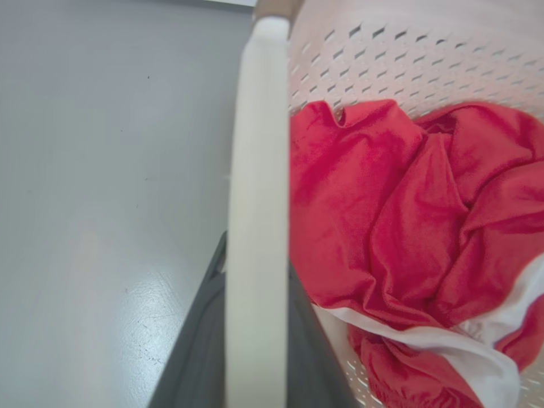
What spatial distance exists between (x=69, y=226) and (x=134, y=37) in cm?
15.3

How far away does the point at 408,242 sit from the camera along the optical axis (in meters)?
0.188

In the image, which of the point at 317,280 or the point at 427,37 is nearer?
the point at 427,37

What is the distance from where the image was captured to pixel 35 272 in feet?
0.618

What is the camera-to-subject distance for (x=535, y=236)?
16.3 cm

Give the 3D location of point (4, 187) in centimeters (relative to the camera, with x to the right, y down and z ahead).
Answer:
(-19.0, -1.1, 18.0)

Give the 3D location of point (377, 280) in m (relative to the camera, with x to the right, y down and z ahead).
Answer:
(0.071, 0.052, 0.194)

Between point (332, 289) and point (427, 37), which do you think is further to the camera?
point (332, 289)

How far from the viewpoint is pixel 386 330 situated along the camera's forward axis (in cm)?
17.2

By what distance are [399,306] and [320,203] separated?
8.3cm

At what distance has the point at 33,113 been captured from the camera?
0.184 m

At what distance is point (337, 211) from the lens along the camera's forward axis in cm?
20.2

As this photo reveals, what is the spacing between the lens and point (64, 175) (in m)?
0.192

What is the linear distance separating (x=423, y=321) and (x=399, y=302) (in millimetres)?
17

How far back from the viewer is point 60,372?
0.191 meters

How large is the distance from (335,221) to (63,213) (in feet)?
0.655

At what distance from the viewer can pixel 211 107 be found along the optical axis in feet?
0.713

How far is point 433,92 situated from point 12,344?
335 mm

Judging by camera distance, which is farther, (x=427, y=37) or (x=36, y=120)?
(x=36, y=120)

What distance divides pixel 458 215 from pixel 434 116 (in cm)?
6.9

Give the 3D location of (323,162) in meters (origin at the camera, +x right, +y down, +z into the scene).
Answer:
(0.037, -0.030, 0.201)
